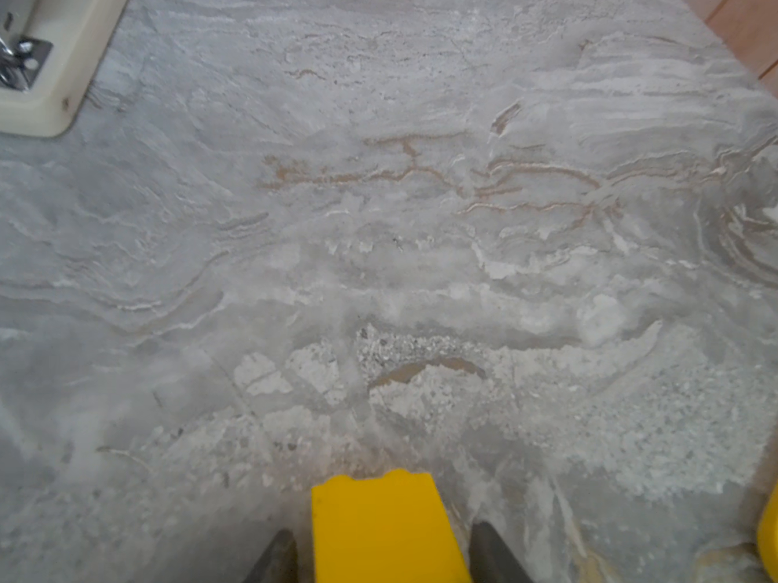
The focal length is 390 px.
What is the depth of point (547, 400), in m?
0.13
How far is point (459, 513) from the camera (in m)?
0.11
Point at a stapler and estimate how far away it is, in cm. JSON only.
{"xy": [2, 66], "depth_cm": 12.0}
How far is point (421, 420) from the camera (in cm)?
12.1
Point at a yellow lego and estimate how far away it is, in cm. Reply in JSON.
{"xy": [392, 580], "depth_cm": 7.8}
